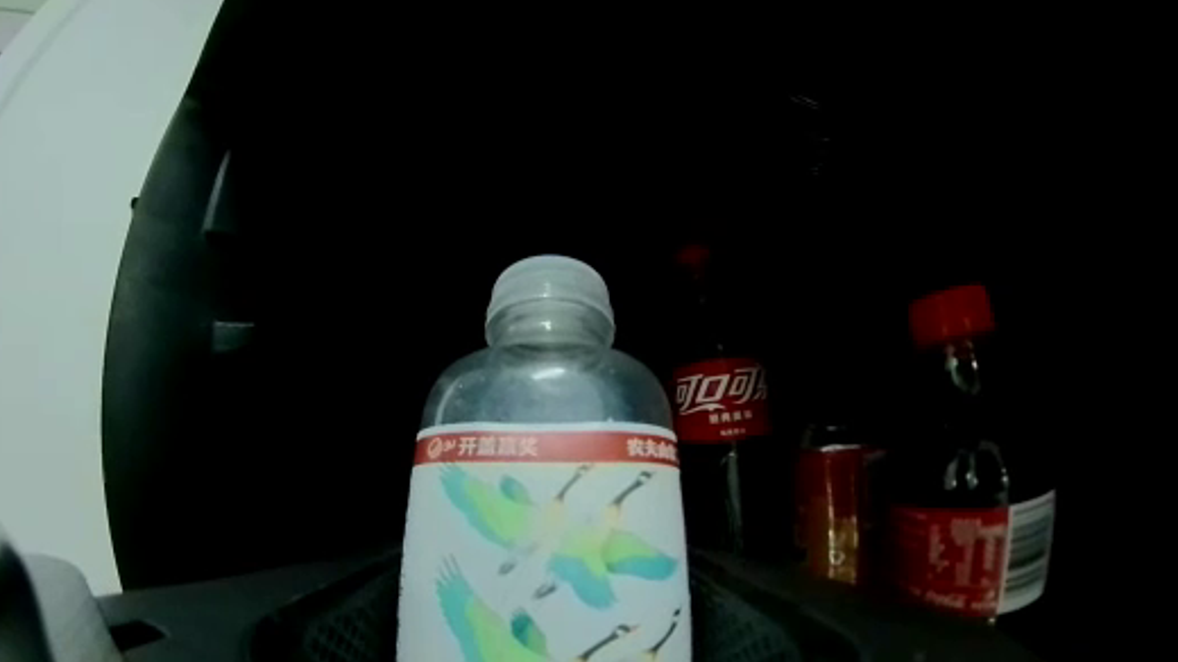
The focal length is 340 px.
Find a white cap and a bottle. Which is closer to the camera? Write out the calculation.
White cap: pixel (549, 275), depth ≈ 9.5 cm
Bottle: pixel (542, 654), depth ≈ 4.7 cm
Comparison: 4.7 < 9.5
Closer: bottle
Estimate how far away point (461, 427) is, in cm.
6.8
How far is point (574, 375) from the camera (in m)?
0.074
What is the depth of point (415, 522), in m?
0.065
